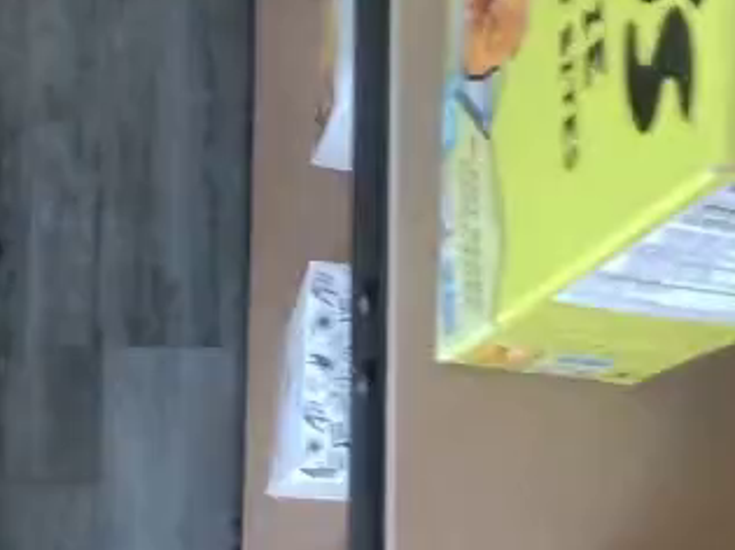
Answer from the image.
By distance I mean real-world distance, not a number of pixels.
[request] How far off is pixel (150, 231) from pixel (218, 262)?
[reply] 5.4 cm.
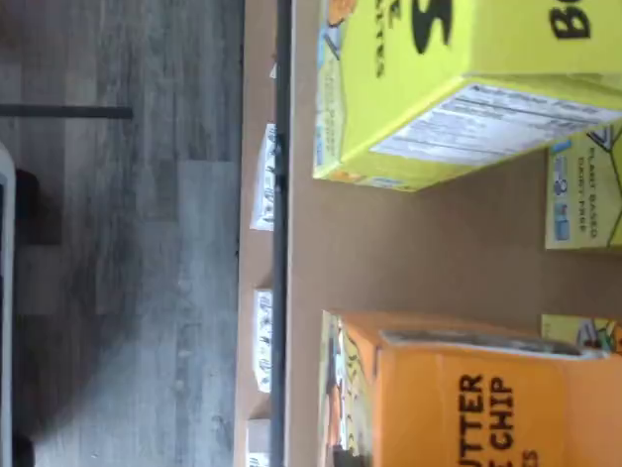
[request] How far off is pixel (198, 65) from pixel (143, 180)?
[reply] 21.1 cm.
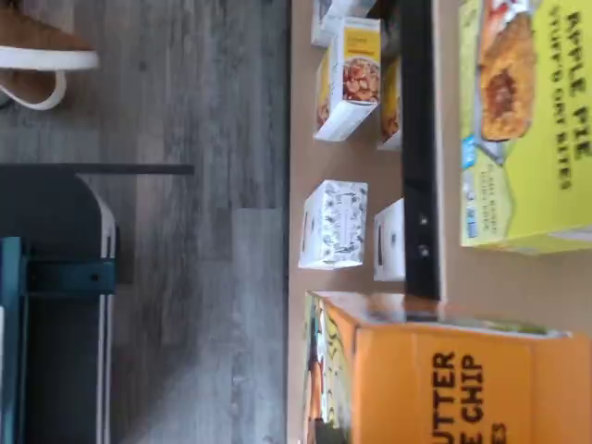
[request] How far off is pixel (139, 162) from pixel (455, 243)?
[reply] 81.2 cm.
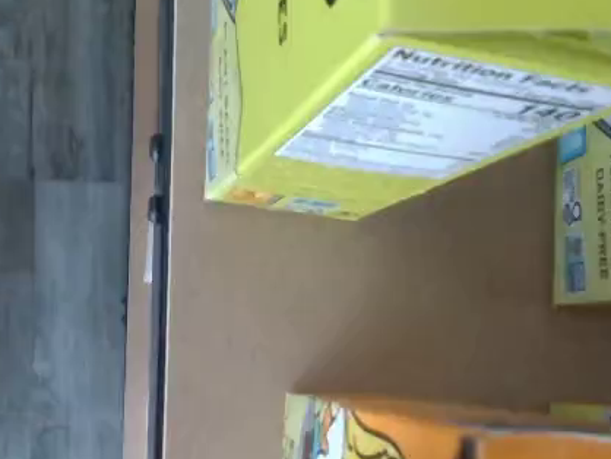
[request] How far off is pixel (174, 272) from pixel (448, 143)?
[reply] 11.1 cm.
